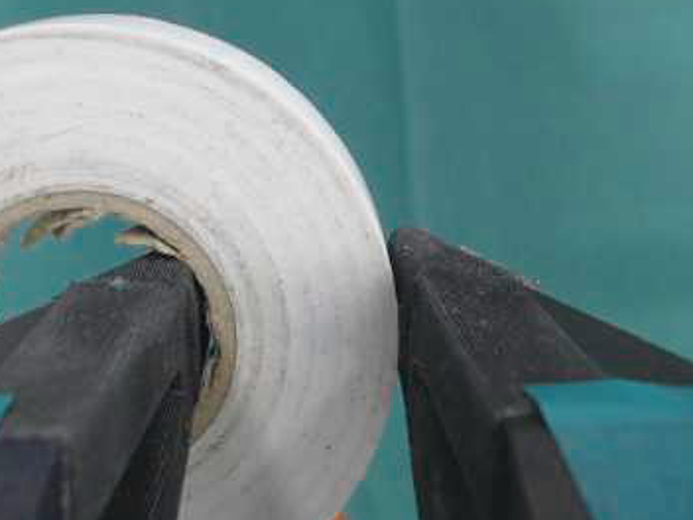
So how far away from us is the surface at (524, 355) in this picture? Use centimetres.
Somewhere near 10.2 cm.
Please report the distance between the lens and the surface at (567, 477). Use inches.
It's 3.2 in away.
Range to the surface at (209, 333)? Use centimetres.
It's roughly 14.1 cm from the lens.
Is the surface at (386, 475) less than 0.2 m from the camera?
no
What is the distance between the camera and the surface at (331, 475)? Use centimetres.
Roughly 14.6 cm.
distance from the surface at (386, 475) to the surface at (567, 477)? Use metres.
Roughly 0.301 m.
